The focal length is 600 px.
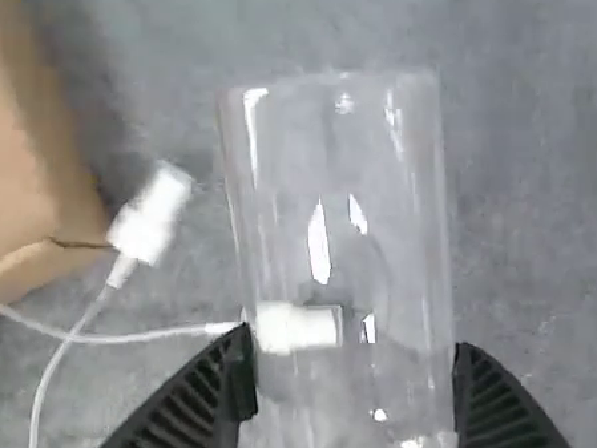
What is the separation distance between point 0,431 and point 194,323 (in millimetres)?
102

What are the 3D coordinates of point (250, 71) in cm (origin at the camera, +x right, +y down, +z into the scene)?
(-2.2, -7.1, 29.0)

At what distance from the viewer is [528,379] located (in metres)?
0.246

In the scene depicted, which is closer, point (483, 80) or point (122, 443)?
point (122, 443)

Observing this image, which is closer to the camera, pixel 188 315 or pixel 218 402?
pixel 218 402

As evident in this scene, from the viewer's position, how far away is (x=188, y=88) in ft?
0.959

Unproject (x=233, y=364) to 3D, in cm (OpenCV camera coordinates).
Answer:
(-1.3, 2.8, 11.9)

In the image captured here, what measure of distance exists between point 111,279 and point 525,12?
0.226m

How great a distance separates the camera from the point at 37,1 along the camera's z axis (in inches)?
12.44

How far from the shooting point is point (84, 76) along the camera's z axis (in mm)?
304

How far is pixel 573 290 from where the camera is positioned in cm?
24.8

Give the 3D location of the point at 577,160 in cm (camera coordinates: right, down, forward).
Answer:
(12.2, -2.8, 25.6)

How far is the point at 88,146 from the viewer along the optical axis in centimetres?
30.1

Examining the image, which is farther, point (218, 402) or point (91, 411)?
point (91, 411)

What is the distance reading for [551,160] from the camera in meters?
0.258

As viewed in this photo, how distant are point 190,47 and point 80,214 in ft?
0.308

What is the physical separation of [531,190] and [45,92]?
0.225m

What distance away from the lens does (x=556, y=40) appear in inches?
10.43

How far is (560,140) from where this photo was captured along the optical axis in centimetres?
25.8

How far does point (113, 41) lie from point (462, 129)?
171mm

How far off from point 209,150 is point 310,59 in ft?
0.210
